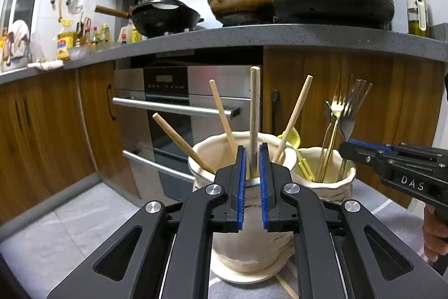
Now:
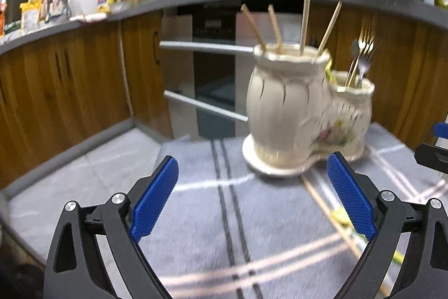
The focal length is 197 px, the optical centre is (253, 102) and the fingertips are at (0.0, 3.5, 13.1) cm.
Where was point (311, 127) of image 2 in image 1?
[277, 243]
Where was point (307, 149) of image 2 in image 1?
[276, 252]
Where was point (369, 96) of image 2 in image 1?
[350, 184]
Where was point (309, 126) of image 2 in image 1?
[275, 243]
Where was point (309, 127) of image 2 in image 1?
[276, 243]
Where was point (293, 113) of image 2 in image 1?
[254, 240]
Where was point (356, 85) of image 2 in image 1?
[335, 166]
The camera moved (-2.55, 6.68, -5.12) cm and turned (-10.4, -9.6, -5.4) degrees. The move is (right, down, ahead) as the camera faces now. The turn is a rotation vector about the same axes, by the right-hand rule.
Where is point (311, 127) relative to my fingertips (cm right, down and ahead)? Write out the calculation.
In image 1: (277, 243)
Lens distortion: too large to triangulate
Estimated depth ≈ 19.8 cm
Right of the camera ≈ 6.0 cm
Down from the camera ≈ 2.6 cm
Offset = (right, down, depth) - fingertips = (6.0, 2.6, 19.8) - (0.0, 3.5, 13.1) = (6.0, -0.9, 6.7) cm
If I closed now, would that point be between the fingertips? no
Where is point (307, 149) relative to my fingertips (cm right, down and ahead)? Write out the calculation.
In image 1: (276, 252)
Lens distortion: too large to triangulate
Estimated depth ≈ 21.9 cm
Right of the camera ≈ 6.3 cm
Down from the camera ≈ 5.5 cm
Offset = (right, down, depth) - fingertips = (6.3, 5.5, 21.9) - (0.0, 3.5, 13.1) = (6.3, 2.0, 8.8) cm
If I closed now, would that point be between the fingertips? no
